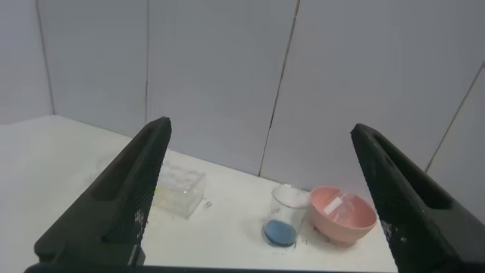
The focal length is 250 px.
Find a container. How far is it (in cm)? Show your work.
Location: (290, 200)
Edge pixels: (278, 245), (293, 188)
Apparent size = sqrt((293 - 278)**2 + (245 - 188)**2) = 59 px
Actual size ~ 12.1 cm
Depth = focal length * actual size / apparent size = 250 * 12.1 / 59 = 51.3 cm
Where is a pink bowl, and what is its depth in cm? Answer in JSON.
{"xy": [347, 231], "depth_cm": 48.8}
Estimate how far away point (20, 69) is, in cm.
76.9
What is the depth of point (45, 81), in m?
0.845
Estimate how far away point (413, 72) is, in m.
0.538
